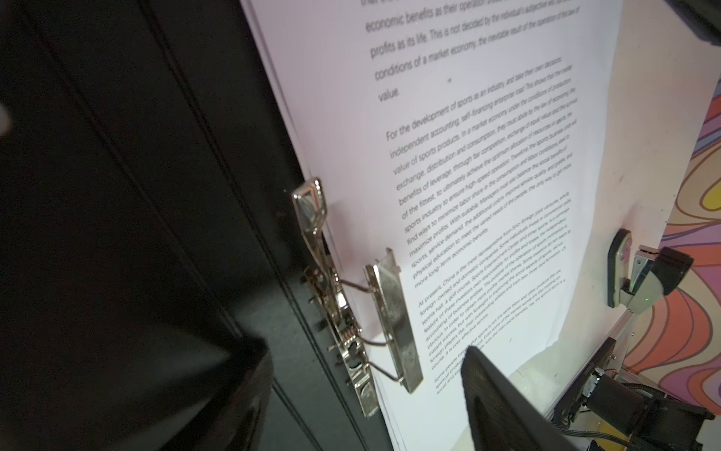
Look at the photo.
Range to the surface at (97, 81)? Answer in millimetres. It's roughly 54 millimetres from the lens.
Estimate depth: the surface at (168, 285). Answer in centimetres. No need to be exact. Maybe 7 centimetres.
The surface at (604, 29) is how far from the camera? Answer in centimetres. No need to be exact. Roughly 16 centimetres from the viewpoint.
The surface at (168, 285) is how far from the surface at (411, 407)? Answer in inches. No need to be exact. It comes to 6 inches.
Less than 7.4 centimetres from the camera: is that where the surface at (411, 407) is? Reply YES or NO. NO
